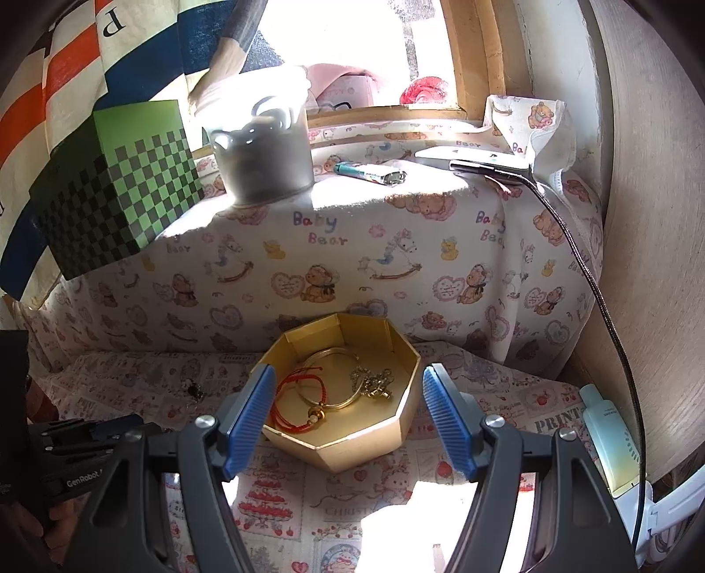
depth from camera for the spot at pixel 367,153
In centimetres, please.
Answer: 24.2cm
Let me check the distance from the spot at pixel 421,287 to the spot at pixel 575,290. In centimetres, please.
Answer: 17.1cm
How far into the scene is the grey tub, counting from the camera? In centimetres, please. Not visible? Then just say null.
Answer: 16.9cm
